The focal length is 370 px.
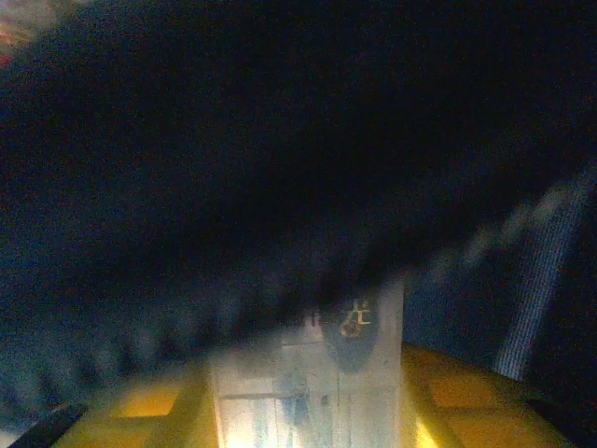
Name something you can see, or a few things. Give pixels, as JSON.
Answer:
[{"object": "pale box", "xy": [308, 374]}]

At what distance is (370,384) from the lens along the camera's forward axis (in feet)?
0.260

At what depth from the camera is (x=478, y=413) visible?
0.200 feet

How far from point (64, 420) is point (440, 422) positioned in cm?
6.1

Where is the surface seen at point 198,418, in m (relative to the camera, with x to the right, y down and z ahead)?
(-0.018, 0.033, 0.062)

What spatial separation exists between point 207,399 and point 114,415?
16 mm

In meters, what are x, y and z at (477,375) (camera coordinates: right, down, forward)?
(0.035, 0.030, 0.072)

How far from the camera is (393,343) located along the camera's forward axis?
79 millimetres

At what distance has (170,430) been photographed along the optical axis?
56 millimetres

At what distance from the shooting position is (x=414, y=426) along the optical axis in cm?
6.2

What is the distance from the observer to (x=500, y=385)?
0.068 meters

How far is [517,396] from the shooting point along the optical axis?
0.064m

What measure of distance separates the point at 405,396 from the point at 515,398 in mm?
19

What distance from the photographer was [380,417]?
0.080 m
